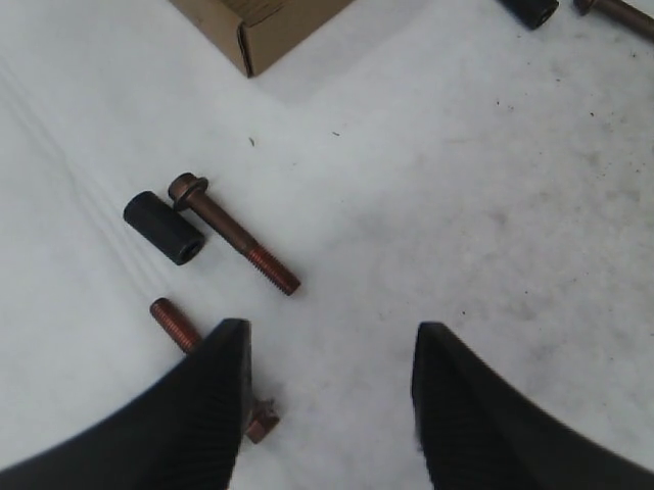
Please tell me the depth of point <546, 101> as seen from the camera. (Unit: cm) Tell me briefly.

The distance from the camera to point <546, 101> is 26 centimetres.

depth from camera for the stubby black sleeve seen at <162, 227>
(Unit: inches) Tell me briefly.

From the lens, the stubby black sleeve seen at <162, 227> is about 9 inches away.

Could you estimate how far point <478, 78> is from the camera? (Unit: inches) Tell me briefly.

In camera coordinates, point <478, 78> has a depth of 11 inches.

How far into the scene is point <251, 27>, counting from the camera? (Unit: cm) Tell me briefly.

The depth of point <251, 27> is 22 centimetres.

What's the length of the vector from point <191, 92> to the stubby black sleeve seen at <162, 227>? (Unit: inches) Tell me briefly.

The distance separating point <191, 92> and the stubby black sleeve seen at <162, 227> is roughly 3 inches.

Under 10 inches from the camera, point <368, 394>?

Yep.

